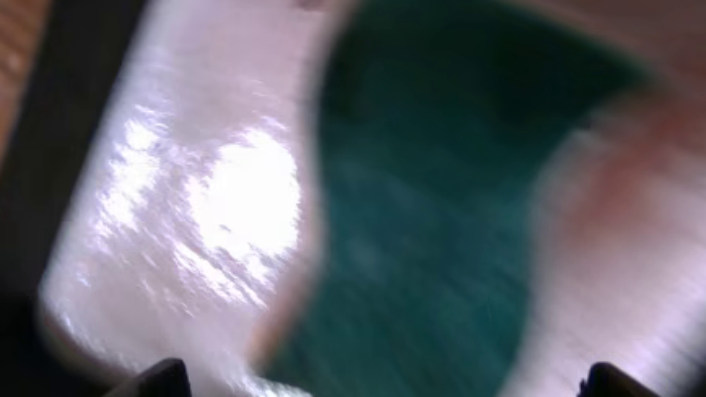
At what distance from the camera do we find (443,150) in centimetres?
14.2

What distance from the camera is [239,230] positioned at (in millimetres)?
156

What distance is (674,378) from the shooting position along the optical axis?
0.153 m

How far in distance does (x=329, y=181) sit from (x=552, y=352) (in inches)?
3.31

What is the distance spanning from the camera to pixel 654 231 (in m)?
0.141

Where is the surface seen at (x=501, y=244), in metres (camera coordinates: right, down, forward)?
(0.042, 0.013, 0.147)

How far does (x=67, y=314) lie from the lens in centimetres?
16.8

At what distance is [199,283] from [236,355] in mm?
26

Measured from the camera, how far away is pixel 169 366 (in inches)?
3.55

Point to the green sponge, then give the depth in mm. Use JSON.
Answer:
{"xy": [441, 235], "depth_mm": 149}

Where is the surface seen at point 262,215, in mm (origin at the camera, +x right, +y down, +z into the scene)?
(-26, 5, 154)

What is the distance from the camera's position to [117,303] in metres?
0.167

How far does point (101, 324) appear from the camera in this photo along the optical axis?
0.555ft

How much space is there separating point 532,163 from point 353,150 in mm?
49

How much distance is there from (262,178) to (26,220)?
0.206ft

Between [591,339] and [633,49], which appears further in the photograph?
[591,339]

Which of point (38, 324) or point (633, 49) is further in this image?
point (38, 324)
